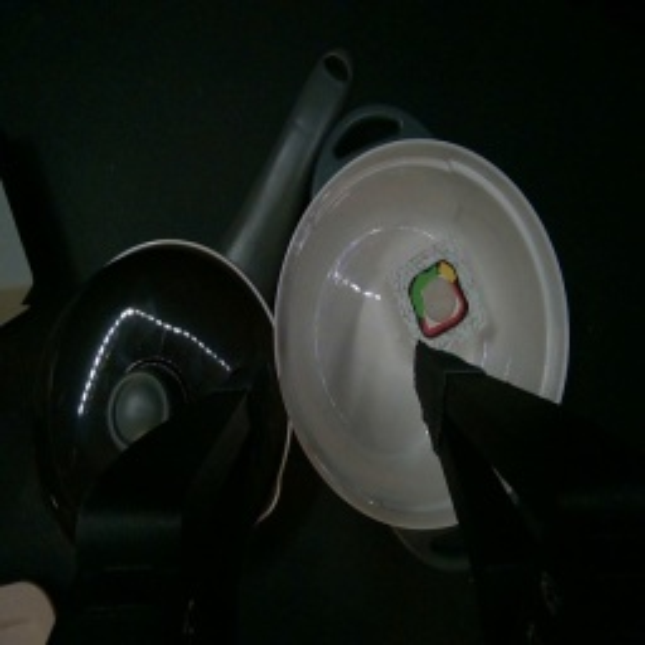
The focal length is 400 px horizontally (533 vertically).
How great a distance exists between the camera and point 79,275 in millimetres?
341
